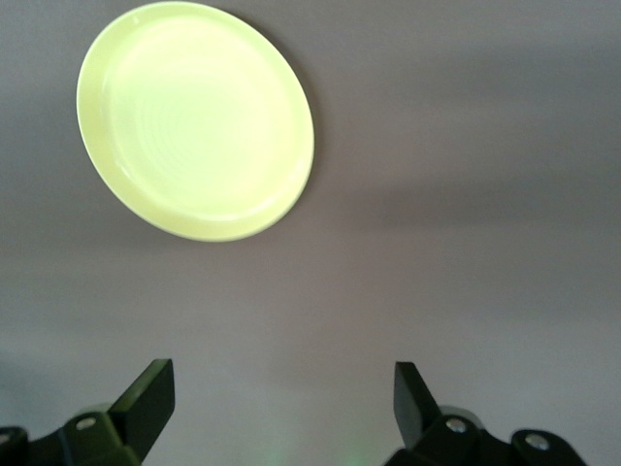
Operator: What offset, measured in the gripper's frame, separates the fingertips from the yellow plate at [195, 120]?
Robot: 0.082 m left, 0.134 m up, 0.153 m forward.
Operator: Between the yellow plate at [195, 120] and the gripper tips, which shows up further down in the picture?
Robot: The gripper tips.
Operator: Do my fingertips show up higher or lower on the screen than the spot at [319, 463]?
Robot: Higher.
